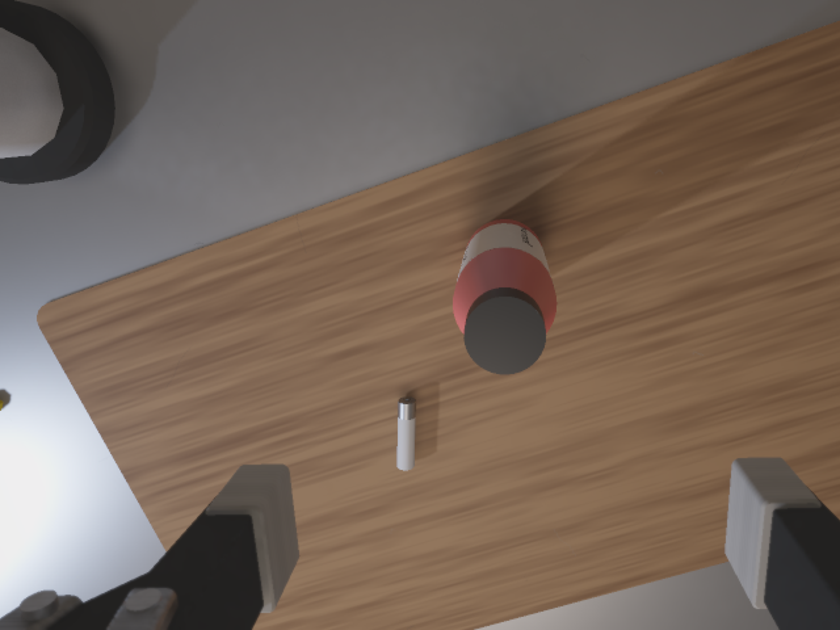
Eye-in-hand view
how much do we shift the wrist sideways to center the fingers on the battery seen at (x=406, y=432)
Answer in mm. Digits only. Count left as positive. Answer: 58
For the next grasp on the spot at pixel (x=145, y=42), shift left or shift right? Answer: left
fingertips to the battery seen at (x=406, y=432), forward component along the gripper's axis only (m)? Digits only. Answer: 0.235
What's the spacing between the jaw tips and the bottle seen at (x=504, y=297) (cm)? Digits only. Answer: 10.9
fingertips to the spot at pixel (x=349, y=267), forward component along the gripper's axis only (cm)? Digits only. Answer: 24.3
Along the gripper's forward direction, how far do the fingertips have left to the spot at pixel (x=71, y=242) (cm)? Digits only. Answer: 24.5
